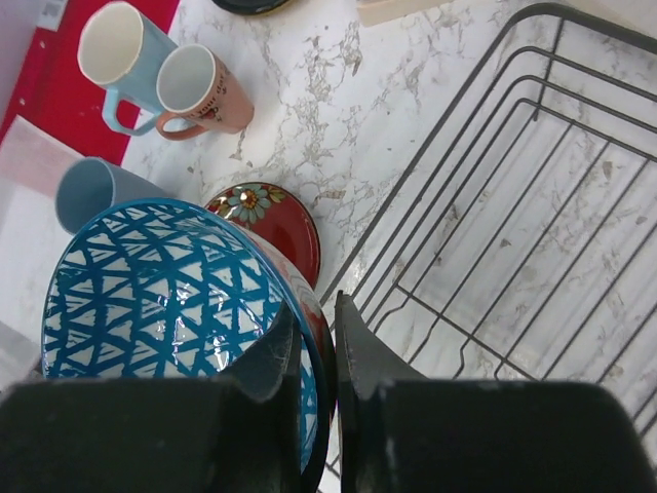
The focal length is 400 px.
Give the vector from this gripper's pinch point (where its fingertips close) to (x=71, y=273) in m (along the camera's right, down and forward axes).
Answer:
(-0.097, -0.011, 0.005)

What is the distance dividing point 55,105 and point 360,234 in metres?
0.479

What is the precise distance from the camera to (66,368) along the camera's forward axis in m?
0.159

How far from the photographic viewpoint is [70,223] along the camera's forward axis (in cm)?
39.2

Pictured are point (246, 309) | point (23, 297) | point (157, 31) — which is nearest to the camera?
point (246, 309)

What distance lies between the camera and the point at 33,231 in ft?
1.802

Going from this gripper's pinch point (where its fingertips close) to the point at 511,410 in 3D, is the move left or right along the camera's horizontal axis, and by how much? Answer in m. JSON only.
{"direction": "right", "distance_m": 0.017}

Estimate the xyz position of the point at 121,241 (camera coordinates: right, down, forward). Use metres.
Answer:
(-0.077, -0.002, 0.149)

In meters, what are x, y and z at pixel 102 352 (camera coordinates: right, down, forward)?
(-0.094, 0.044, 0.167)

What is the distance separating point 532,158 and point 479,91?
79 millimetres

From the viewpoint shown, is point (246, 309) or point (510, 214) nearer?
point (246, 309)

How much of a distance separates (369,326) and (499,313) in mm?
116

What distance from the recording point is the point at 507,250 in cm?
34.7

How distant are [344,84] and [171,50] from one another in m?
0.177

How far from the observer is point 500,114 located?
1.186 feet

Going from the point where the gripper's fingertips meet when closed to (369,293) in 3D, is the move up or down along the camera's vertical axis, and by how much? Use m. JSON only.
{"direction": "down", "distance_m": 0.023}

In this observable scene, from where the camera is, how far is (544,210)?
0.341 meters

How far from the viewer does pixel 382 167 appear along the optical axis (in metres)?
0.393

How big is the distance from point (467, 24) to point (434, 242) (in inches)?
8.37

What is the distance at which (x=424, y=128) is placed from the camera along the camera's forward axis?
1.256ft

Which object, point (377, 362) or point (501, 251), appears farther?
point (501, 251)

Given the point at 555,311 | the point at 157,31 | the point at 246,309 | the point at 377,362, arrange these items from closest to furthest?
the point at 377,362, the point at 246,309, the point at 555,311, the point at 157,31

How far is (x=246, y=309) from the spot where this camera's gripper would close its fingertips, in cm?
3.8

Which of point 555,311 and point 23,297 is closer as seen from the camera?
point 555,311

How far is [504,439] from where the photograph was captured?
0.101 feet

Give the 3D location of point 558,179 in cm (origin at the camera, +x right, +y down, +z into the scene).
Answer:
(19.8, -5.8, 34.0)

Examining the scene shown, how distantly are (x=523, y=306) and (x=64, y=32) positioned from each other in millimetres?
683
